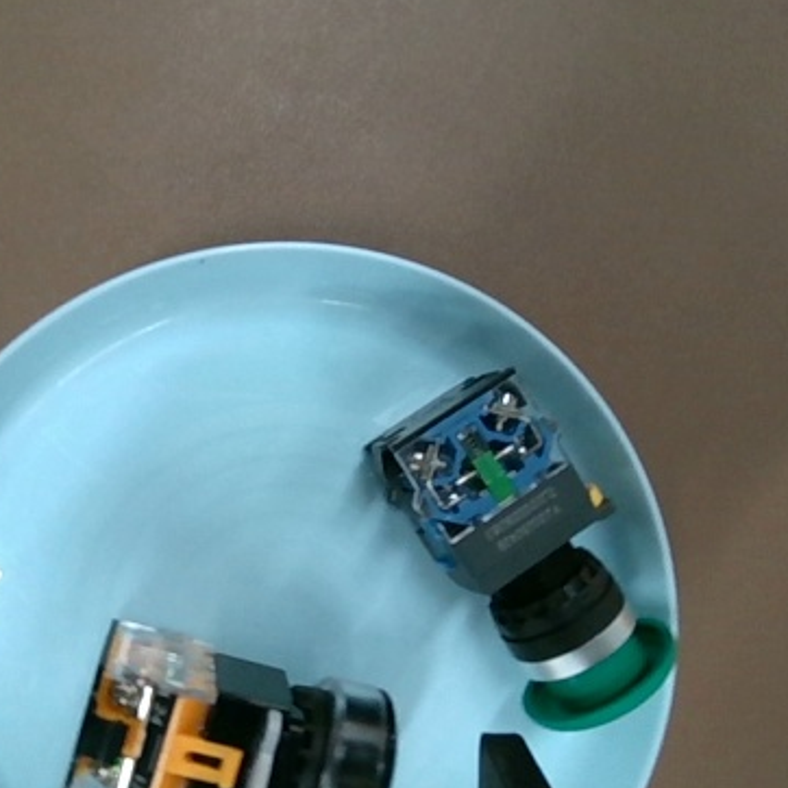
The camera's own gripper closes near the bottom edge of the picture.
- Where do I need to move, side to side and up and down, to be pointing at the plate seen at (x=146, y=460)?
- left by 2.3 cm and up by 5.3 cm
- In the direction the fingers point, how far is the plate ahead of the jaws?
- 4.1 cm
